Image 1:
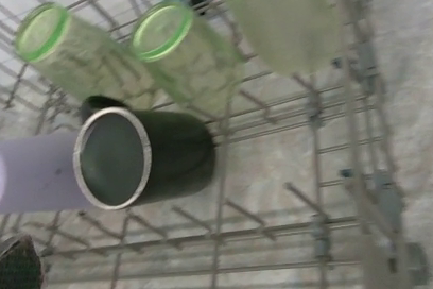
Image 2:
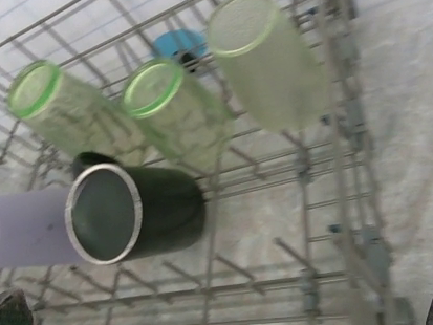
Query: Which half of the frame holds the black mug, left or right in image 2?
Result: Left
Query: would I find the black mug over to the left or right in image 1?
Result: Left
